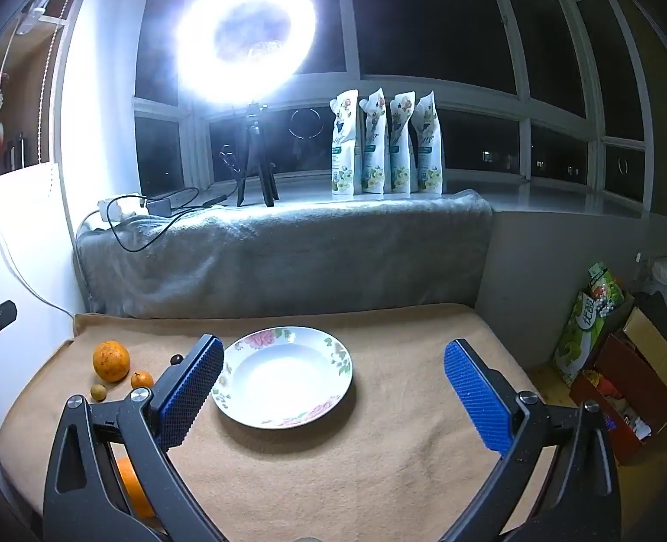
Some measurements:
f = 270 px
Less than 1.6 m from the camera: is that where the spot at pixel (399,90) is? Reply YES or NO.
YES

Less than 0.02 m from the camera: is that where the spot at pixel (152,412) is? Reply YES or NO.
NO

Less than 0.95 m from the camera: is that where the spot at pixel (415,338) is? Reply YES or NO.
YES

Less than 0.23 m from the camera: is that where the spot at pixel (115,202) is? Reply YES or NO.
NO

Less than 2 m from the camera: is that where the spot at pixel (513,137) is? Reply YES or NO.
YES

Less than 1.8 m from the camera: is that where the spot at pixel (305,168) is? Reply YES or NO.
YES

